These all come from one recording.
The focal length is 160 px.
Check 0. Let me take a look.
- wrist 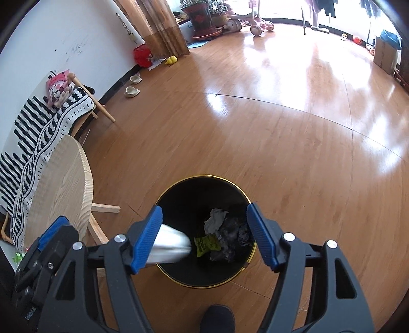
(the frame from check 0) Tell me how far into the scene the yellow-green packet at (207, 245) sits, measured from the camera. approximately 45.8 centimeters
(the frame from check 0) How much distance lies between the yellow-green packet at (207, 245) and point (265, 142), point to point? approximately 46.0 centimeters
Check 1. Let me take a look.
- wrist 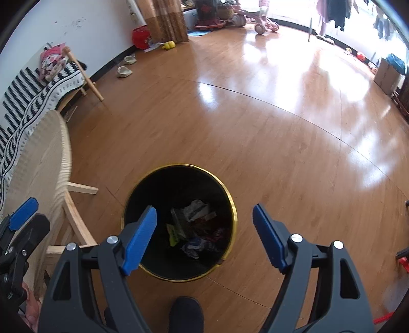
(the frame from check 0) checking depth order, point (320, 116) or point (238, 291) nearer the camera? point (238, 291)
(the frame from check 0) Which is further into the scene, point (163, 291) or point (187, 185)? point (163, 291)
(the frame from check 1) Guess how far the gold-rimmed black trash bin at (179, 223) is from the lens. approximately 47.2 centimeters
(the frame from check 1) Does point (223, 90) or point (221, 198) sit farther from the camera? point (223, 90)
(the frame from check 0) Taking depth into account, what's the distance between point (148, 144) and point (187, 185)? approximately 60.0 centimeters
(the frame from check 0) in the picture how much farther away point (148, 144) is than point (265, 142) approximately 24.1 centimeters
